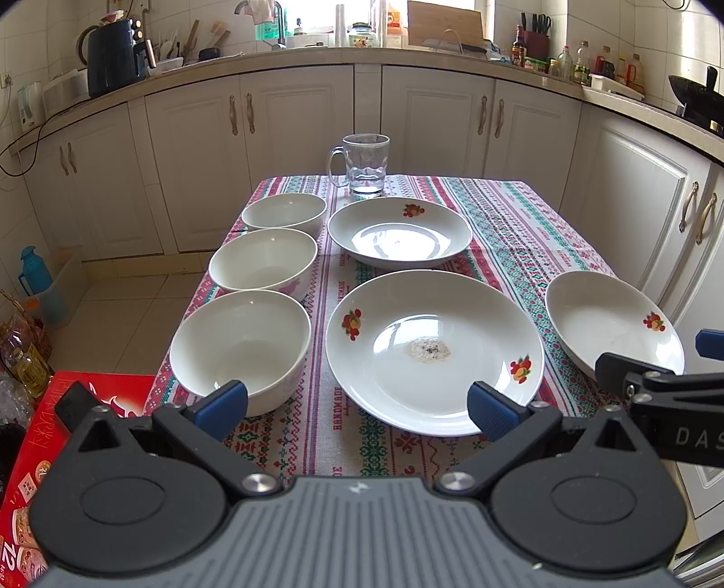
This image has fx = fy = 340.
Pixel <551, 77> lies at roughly 80 centimetres from the camera.
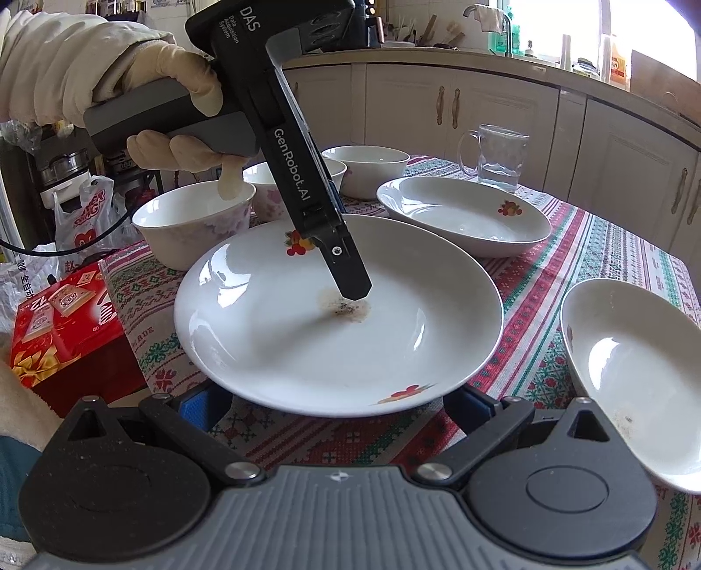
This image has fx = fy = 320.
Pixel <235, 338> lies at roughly 16 centimetres from the camera.
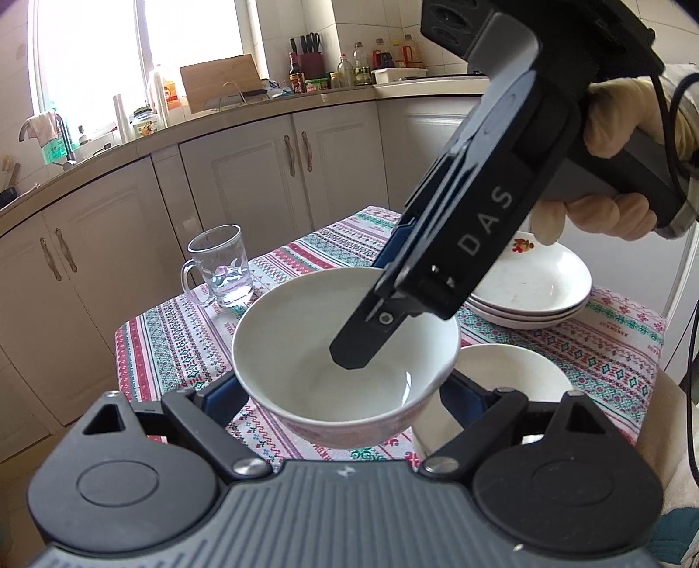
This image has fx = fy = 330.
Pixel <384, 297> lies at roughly 10 centimetres from the camera.
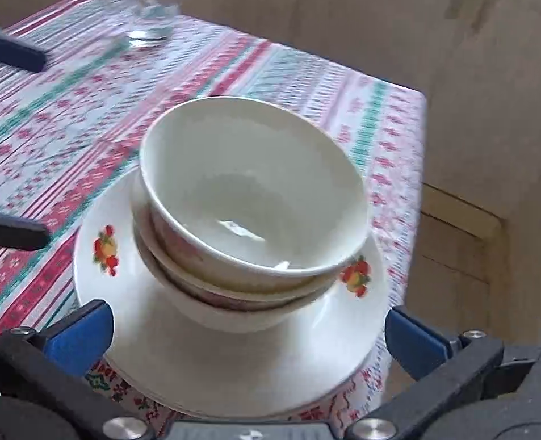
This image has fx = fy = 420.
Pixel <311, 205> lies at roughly 22 centimetres from the camera.
